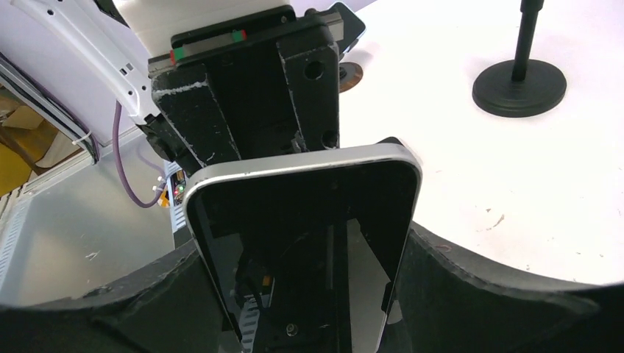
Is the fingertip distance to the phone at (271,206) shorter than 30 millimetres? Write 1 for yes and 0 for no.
0
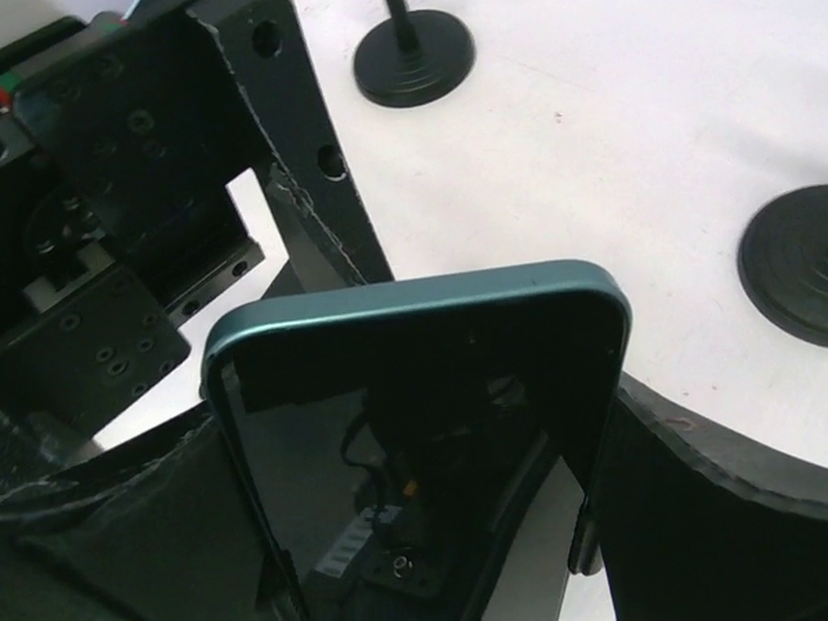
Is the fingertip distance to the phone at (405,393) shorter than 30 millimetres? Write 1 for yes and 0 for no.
0
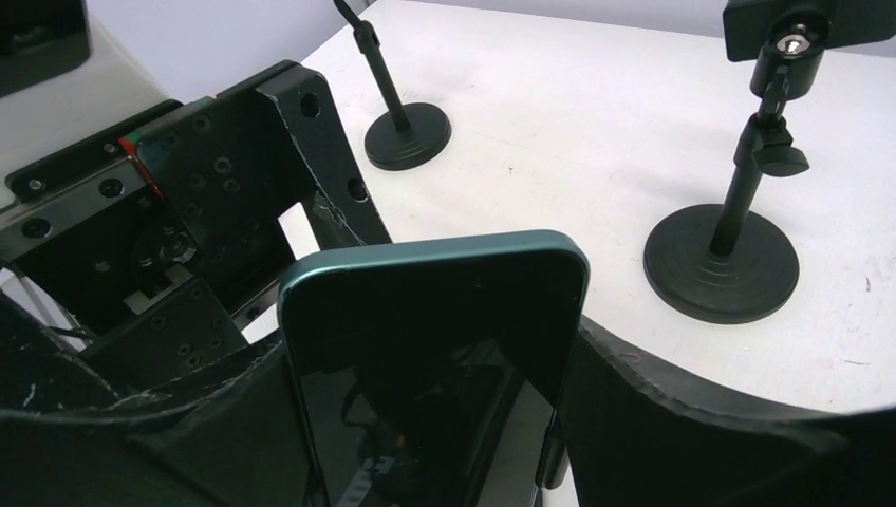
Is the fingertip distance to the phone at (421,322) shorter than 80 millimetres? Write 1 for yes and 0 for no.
1
